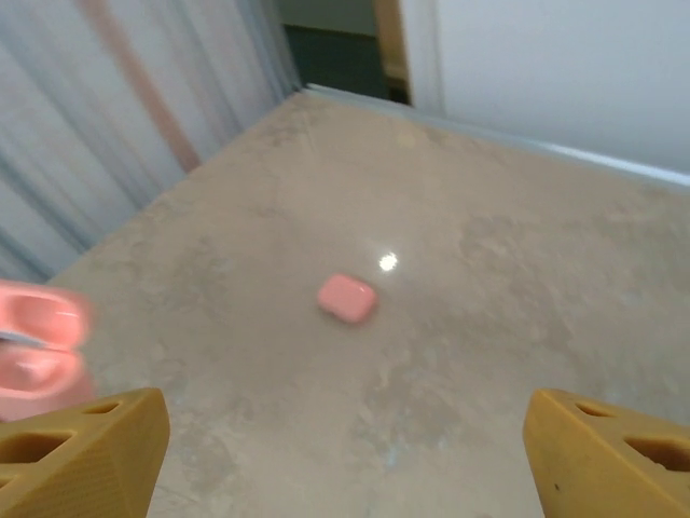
If the bright glare gets picked up only if it is not closer to the camera than the lid, does the bright glare get picked up? -> yes
Stretching a string straight from the camera to each, which of the bright glare or the lid needs more string? -> the bright glare
Shifting the gripper to the camera's right: is that moving closer to the bright glare? -> yes
In a photo editor, should I drag the bright glare left or right to bring it horizontally closer to the lid? -> left
In the camera image, with column numbers increasing rightward, does the lid have a smaller or larger column number than the gripper? -> smaller
